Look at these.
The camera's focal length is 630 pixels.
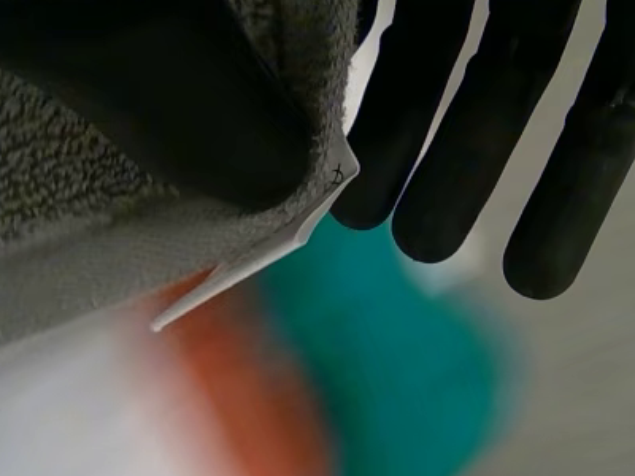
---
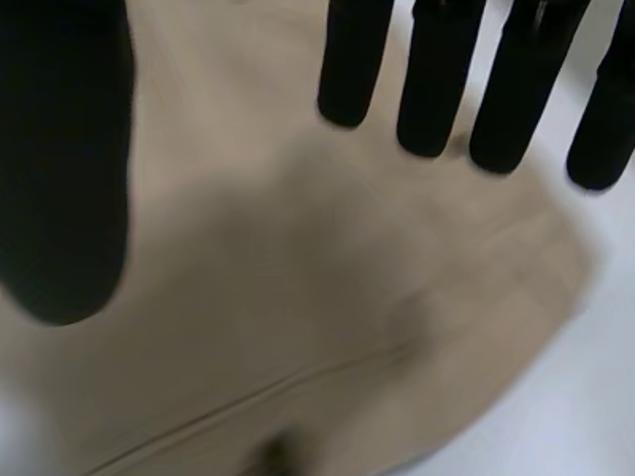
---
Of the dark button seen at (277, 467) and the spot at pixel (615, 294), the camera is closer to the dark button seen at (277, 467).
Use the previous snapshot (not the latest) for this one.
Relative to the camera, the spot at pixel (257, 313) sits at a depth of 30 centimeters.
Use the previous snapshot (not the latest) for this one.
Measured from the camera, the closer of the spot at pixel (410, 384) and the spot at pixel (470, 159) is the spot at pixel (470, 159).
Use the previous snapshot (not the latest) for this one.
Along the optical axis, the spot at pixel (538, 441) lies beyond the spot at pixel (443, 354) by 47 centimeters.
